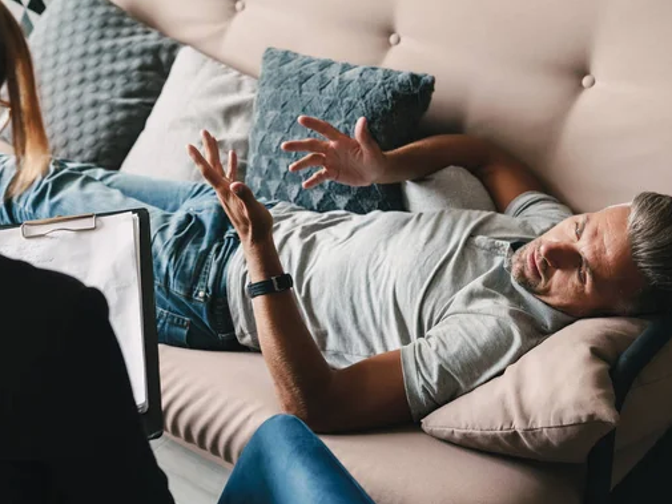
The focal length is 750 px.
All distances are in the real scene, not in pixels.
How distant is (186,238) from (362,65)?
0.61 metres

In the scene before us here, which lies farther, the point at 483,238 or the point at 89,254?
the point at 483,238

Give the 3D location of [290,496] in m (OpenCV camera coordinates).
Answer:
(-0.05, 0.27, 0.84)

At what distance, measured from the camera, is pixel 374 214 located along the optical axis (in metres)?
1.62

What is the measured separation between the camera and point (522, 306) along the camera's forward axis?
4.44 feet

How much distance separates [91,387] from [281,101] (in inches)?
51.5

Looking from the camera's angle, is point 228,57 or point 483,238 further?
point 228,57

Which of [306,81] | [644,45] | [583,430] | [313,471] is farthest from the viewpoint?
[306,81]

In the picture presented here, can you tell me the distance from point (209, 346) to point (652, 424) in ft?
2.86

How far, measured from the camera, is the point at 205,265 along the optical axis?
1591 millimetres

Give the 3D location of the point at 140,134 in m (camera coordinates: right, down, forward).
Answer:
(-0.55, -0.33, 2.13)

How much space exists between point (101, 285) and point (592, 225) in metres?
0.83

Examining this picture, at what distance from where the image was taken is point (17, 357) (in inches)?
22.2

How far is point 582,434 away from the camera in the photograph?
104cm

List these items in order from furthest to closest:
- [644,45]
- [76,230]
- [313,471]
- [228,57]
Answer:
[228,57]
[644,45]
[76,230]
[313,471]

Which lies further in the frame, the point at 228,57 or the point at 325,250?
the point at 228,57

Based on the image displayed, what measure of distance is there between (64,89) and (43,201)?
48 cm

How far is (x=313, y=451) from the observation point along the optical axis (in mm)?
877

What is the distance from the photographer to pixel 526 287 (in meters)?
1.35

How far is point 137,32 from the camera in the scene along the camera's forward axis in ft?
7.28

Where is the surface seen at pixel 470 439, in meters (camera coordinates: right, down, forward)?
(0.21, 0.29, 1.16)

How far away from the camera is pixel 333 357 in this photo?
1.48 meters

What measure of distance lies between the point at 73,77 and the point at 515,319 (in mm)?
1512
